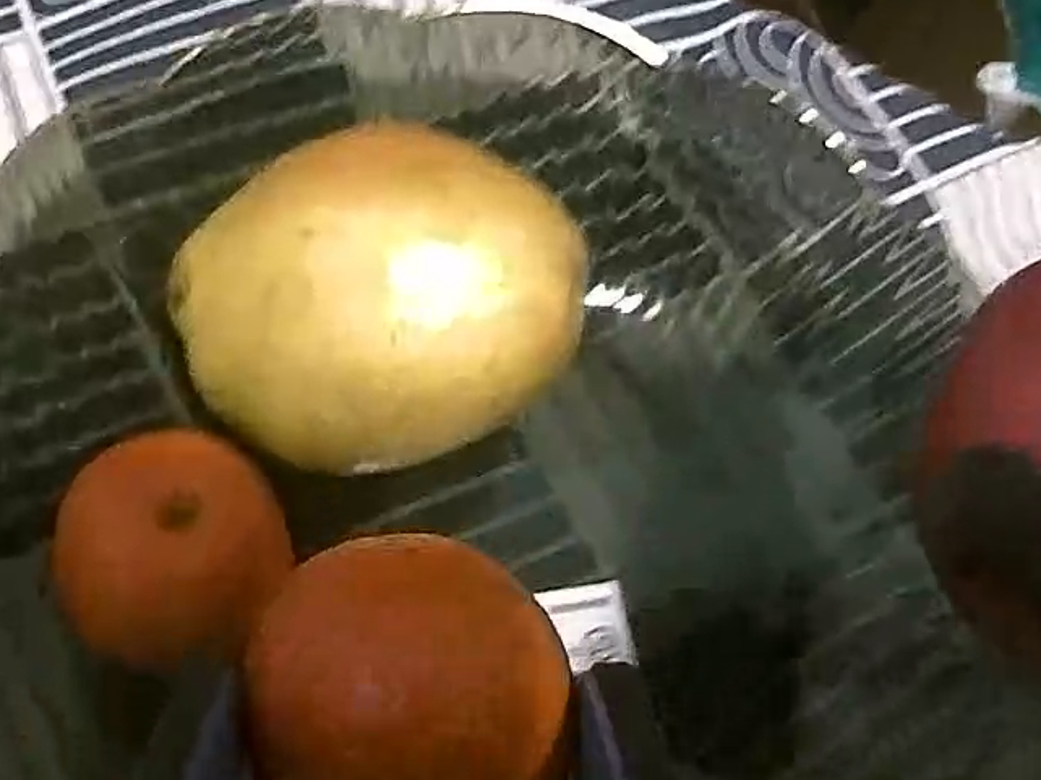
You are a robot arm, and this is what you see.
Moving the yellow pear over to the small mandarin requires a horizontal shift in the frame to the left.
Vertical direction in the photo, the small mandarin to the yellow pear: up.
